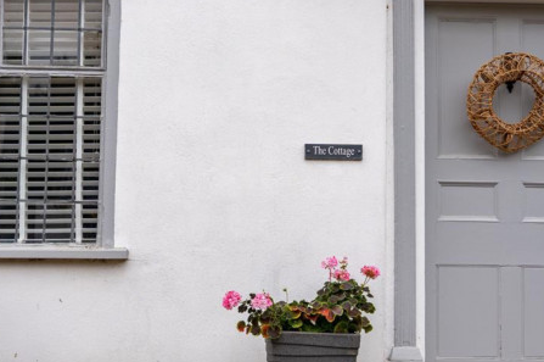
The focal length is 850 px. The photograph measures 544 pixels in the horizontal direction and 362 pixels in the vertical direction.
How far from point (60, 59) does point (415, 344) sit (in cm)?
259

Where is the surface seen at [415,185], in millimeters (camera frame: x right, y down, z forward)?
(805, 27, 4786)

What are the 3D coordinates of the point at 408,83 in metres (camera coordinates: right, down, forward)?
(0.77, -0.55, 4.80)

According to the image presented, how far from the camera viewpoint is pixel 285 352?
416 centimetres

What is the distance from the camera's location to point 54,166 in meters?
4.84

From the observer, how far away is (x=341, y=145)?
476cm

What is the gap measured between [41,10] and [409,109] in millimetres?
2186

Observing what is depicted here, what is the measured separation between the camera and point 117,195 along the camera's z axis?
4734 millimetres

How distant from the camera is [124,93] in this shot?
4.76 metres

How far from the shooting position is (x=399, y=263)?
15.6 feet

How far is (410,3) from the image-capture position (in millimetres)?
4819

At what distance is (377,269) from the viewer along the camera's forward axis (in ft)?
15.0

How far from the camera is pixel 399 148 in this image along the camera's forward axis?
477 cm

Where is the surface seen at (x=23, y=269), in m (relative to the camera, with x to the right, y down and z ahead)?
(-1.37, 0.49, 4.66)
